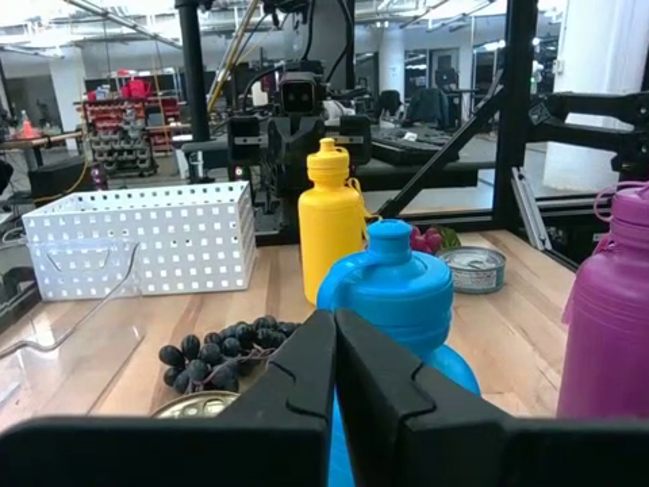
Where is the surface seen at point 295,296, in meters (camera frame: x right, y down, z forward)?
(-0.038, 0.068, 0.561)

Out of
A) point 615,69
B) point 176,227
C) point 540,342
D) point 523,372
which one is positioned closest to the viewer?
point 523,372

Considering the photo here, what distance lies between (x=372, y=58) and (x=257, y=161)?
4.197m

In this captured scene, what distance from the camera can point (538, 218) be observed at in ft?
2.338

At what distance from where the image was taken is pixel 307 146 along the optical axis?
0.546 m

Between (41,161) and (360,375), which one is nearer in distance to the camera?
(360,375)

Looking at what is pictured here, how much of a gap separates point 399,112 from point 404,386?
4.648 metres

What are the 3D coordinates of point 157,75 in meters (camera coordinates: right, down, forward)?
(-1.738, -1.748, 4.433)

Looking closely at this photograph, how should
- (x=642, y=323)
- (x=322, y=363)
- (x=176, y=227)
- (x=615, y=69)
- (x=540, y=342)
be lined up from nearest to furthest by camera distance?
1. (x=322, y=363)
2. (x=642, y=323)
3. (x=540, y=342)
4. (x=176, y=227)
5. (x=615, y=69)

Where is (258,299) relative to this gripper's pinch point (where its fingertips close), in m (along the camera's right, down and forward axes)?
(-0.087, 0.052, 0.447)

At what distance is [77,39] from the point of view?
429.4cm

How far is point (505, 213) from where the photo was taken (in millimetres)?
776

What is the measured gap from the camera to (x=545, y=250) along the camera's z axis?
2.218 ft

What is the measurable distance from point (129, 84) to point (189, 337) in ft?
15.449

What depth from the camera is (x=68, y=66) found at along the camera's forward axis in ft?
14.370

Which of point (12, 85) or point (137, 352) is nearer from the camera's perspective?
point (137, 352)

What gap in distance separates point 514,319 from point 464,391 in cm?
45.9

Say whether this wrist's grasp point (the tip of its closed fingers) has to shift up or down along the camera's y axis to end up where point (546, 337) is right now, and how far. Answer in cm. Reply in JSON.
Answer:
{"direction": "down", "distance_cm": 7.3}

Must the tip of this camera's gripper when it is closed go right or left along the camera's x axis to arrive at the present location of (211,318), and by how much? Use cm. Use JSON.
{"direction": "left", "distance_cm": 13.8}

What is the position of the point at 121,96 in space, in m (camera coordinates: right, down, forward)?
(-2.095, -1.509, 4.359)

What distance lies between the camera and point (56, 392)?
38.5cm

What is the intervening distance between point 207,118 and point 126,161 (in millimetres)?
3817

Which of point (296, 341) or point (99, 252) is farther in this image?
point (99, 252)

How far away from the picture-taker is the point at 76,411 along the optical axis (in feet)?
1.180

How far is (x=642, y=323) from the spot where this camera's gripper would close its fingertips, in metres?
0.219

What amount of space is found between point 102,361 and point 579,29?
4.171 meters

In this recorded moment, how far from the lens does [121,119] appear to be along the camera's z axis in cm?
442.1
